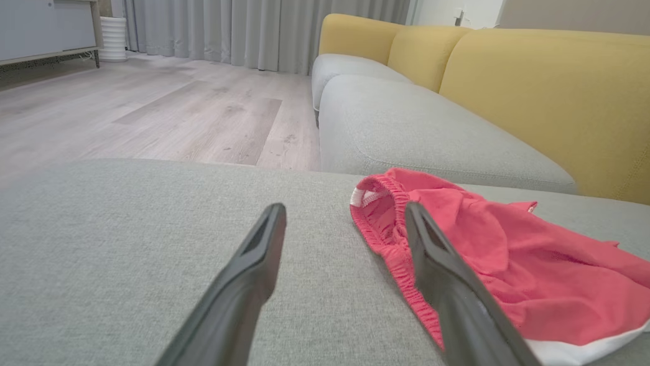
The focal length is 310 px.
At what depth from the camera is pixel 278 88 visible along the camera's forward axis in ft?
8.78

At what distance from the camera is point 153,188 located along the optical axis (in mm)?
338

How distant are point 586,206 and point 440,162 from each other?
0.847 ft

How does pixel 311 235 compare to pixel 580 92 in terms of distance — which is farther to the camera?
pixel 580 92

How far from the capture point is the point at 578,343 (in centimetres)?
18.8

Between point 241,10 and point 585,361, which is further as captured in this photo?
point 241,10

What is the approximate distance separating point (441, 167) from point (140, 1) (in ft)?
12.32

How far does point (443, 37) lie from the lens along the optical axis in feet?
5.35

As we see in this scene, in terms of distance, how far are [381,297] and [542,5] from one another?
1.68 metres

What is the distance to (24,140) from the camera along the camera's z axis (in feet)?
3.93

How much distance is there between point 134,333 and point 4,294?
0.325 feet

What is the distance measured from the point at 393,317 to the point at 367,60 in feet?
8.05

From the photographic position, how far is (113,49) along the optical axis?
2660 mm

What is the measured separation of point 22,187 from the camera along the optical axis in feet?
1.06

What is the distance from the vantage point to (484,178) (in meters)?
0.61

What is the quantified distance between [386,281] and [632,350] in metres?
0.19

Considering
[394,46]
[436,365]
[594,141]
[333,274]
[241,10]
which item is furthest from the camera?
[241,10]

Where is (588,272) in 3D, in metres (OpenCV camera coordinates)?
(0.217, 0.074, 0.231)

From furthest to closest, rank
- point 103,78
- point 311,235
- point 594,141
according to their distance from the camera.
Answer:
point 103,78
point 594,141
point 311,235

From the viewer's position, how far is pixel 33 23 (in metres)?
1.76

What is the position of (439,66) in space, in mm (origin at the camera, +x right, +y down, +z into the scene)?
(616, -629, 1608)

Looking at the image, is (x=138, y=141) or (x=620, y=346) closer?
(x=620, y=346)

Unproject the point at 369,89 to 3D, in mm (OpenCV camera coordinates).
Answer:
(168, -352, 1150)
